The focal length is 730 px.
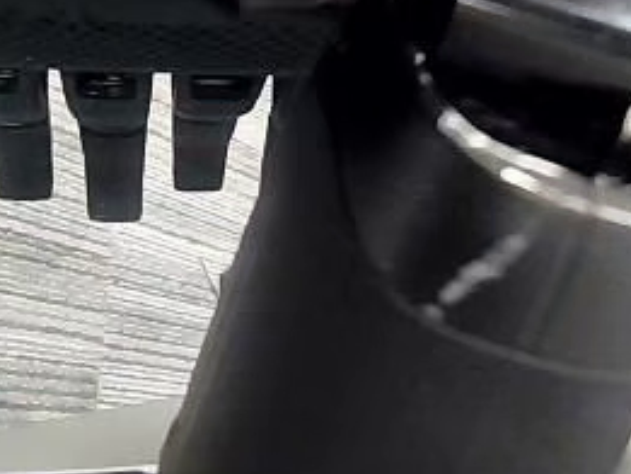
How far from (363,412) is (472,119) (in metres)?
0.030

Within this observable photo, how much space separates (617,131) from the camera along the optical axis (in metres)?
0.072

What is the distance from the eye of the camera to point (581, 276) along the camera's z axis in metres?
0.069

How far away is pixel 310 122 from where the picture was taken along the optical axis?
7.5 cm

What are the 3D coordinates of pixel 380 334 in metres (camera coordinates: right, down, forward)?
(0.006, 0.009, 0.073)

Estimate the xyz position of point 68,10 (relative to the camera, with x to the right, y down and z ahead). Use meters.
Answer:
(-0.022, -0.020, 0.063)

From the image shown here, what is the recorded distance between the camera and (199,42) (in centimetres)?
7.2

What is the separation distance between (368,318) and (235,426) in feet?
0.071

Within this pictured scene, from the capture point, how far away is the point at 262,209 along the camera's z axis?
8.3 cm

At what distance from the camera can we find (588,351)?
73 mm

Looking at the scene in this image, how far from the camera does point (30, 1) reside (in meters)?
0.060

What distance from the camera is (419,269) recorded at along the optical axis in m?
0.070

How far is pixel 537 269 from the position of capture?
0.069 m

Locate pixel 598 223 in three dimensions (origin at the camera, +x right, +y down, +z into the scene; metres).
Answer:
(0.024, -0.001, 0.068)
